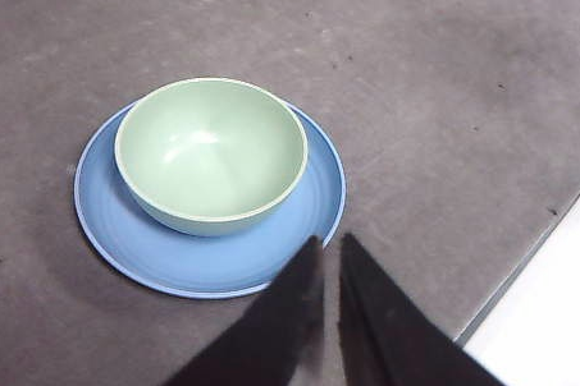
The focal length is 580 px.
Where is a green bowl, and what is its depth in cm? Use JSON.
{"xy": [210, 150], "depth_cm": 48.4}
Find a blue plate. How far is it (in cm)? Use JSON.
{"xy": [173, 262], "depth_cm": 41.4}
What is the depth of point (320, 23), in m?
0.646
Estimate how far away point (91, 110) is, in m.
0.499
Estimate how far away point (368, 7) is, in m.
0.685
